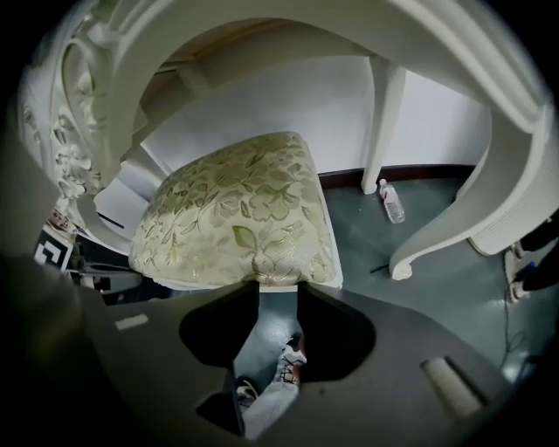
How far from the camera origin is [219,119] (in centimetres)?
36.3

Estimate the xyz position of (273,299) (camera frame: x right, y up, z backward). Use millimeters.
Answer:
(-23, -291, -444)

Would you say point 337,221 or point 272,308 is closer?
point 272,308

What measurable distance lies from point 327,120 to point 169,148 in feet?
2.09

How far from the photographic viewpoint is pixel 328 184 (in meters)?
0.60

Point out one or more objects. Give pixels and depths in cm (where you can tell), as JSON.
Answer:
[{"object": "shoe", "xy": [288, 358]}, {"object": "plastic bottle", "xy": [391, 201], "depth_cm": 47.8}]

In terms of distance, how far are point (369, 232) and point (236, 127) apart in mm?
639

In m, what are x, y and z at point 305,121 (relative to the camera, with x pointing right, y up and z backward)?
(0.084, 0.331, -0.378)

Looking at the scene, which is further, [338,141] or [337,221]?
[337,221]

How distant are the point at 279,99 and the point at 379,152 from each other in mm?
357

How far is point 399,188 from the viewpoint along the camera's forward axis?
20.39 inches

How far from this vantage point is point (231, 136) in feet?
1.40

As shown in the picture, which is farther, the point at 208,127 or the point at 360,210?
the point at 360,210

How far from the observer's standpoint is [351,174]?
53.9cm

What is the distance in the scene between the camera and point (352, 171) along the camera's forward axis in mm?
532

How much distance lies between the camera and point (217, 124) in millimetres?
379

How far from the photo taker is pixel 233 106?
13.05 inches

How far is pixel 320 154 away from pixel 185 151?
56.9 cm
